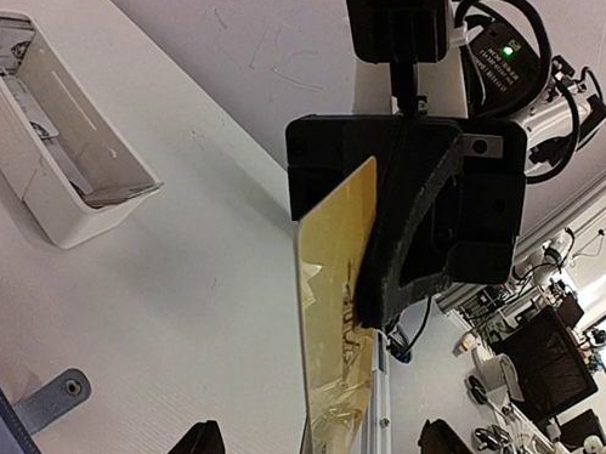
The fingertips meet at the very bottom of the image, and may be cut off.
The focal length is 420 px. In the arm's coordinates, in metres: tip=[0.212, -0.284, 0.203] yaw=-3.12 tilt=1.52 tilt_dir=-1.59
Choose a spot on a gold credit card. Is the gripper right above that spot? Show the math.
Gold credit card: pixel (333, 238)
Spot straight below the gripper: (318, 445)
Error right in the picture: about -0.030 m, ignoring height (the point only appears right of the landing spot because of the viewpoint)
Error up in the picture: about 0.022 m
Picture right, in the arm's axes = (cos(yaw), sin(yaw)) = (cos(-3.12), sin(-3.12)) = (-1.000, -0.022)
Picture up, in the arm's axes = (-sin(yaw), cos(yaw)) = (0.022, -1.000)
Move = error right * picture right + error up * picture up = -0.030 * (-1.000, -0.022) + 0.022 * (0.022, -1.000) = (0.030, -0.021) m
New position = tip + move = (0.212, -0.284) + (0.030, -0.021) = (0.242, -0.305) m
Length of the move = sqrt(0.030^2 + (-0.021)^2) = 0.037 m
Lined up (within 0.02 m)? 0.037 >= 0.02, so no
